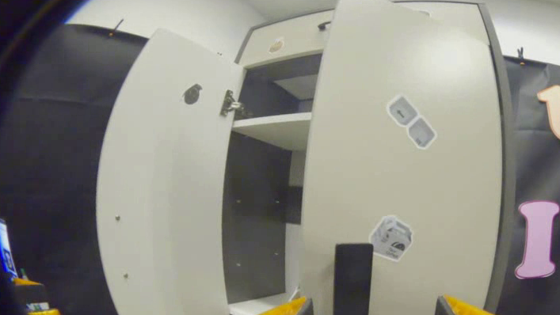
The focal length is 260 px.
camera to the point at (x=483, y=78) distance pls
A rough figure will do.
Roughly 0.26 meters.
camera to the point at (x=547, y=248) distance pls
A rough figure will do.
Roughly 0.42 meters.
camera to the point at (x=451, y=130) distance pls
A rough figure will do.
Roughly 0.26 meters.
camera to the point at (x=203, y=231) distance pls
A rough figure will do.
Roughly 0.46 meters.
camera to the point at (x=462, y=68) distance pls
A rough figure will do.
Roughly 0.28 meters.
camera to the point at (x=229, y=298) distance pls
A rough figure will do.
Roughly 0.48 meters.
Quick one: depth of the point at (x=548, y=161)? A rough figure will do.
I'd say 0.51 meters.
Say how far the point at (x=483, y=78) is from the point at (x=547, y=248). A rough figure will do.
It comes to 0.76 meters.
